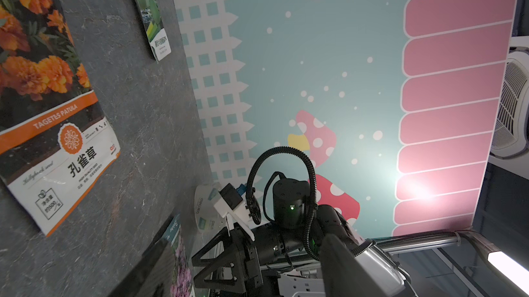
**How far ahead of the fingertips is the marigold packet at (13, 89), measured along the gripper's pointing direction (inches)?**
It's 2.9in.

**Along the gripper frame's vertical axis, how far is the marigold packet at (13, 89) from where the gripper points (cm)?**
Move 4.6cm up.

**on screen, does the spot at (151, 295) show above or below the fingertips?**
In the image, the spot at (151, 295) is below the fingertips.

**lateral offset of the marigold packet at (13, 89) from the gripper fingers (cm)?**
About 15.1cm to the left.

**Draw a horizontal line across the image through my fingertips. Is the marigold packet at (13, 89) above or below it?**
The marigold packet at (13, 89) appears above the fingertips in the image.

